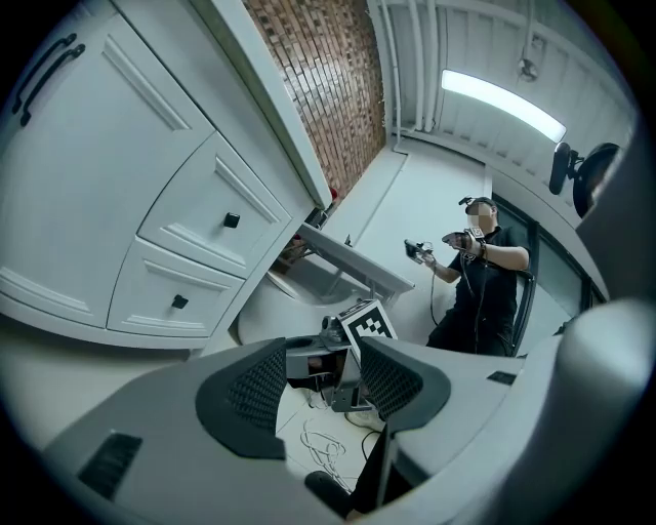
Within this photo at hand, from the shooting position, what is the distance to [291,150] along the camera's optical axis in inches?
11.57

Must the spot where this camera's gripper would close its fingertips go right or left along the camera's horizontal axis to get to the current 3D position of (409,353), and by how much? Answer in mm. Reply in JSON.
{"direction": "right", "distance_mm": 38}

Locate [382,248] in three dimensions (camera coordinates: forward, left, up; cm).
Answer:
(125.8, -47.3, 11.0)

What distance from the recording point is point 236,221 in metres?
0.290

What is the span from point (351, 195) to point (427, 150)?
3.669 feet

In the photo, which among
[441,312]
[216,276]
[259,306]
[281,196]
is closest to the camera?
[216,276]

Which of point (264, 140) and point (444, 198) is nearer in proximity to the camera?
point (264, 140)

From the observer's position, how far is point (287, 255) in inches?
44.69

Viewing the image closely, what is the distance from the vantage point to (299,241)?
3.796ft

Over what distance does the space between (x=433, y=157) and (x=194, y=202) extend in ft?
6.876

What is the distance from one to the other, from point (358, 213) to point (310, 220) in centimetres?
75.7

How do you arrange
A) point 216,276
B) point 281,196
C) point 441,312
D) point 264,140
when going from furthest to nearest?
point 441,312
point 281,196
point 216,276
point 264,140

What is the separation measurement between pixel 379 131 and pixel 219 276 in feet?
6.298

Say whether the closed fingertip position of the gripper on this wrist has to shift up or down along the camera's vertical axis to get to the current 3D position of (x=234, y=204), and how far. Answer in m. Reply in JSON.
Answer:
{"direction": "up", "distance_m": 0.172}

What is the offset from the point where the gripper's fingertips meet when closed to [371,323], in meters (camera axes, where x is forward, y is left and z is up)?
(0.073, -0.048, -0.025)

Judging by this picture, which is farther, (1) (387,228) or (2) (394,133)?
(2) (394,133)

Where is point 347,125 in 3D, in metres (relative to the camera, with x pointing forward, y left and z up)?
(0.982, -0.167, 1.076)

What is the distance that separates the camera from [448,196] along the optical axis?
46.79 inches

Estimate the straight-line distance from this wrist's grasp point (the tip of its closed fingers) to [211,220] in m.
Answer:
0.311

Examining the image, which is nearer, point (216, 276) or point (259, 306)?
point (216, 276)

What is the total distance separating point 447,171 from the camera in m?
1.244

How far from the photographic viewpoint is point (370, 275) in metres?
0.765

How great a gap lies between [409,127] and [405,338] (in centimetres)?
219.2

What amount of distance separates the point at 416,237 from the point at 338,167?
2.913 ft

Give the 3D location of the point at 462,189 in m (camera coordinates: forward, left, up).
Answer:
(1.158, -1.350, 0.722)

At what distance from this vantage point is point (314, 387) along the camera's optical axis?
7.56 inches

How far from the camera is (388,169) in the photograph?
1436 millimetres
